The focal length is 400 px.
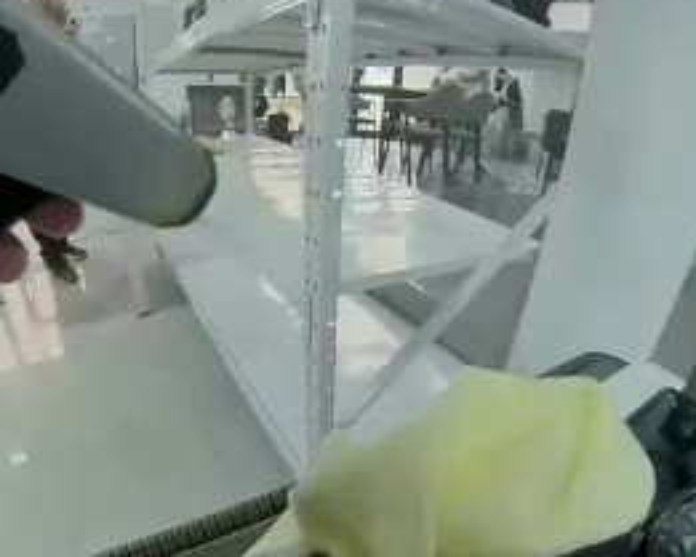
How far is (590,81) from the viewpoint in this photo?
573 millimetres

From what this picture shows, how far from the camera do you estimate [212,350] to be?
1.416 metres

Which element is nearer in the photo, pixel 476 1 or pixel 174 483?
pixel 476 1

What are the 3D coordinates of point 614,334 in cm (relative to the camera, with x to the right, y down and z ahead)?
(49.7, 9.1, 65.4)

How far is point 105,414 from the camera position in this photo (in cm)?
112.5

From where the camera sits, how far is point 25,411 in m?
1.115

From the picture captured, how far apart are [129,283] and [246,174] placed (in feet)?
3.406

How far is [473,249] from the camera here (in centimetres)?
76.9

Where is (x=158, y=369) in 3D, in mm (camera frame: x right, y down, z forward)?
(-668, 301, 1323)

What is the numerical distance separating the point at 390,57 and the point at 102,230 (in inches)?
90.97

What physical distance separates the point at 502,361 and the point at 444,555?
3.450 feet

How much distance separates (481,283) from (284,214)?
46.2cm

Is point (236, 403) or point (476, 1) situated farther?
point (236, 403)

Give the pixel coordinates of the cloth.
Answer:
(481,465)

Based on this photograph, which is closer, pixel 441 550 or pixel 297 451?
pixel 441 550

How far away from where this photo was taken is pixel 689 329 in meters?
1.525

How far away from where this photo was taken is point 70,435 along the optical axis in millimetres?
1044

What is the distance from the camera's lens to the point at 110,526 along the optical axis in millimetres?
798
